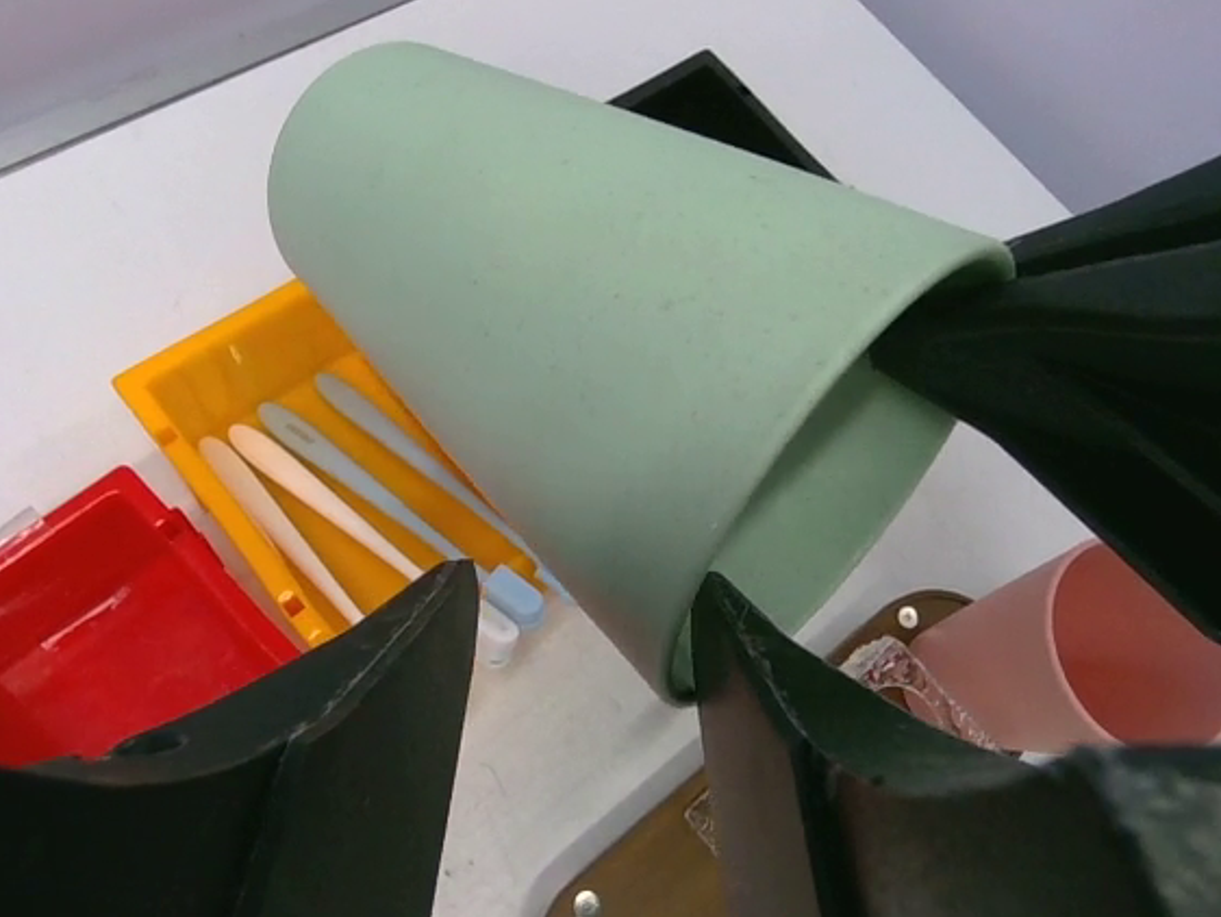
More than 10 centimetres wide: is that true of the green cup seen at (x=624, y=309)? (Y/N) N
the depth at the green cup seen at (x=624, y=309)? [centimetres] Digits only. 11.7
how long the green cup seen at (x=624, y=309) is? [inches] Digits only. 5.2
